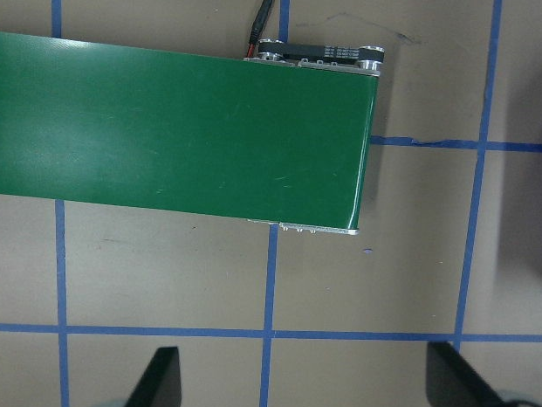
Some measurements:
**Question:** Compute the depth of the belt at (x=181, y=124) in camera coordinates. [inches]
**Answer:** I'd estimate 15.3 inches.

**Question:** What is the distance between the camera and point (x=65, y=254)? [inches]
**Answer:** Around 18.6 inches.

**Question:** Depth estimate for point (x=94, y=271), please. [inches]
**Answer:** The depth is 18.7 inches.

**Question:** distance from camera to point (x=56, y=247)? [inches]
**Answer:** Estimated at 18.5 inches.

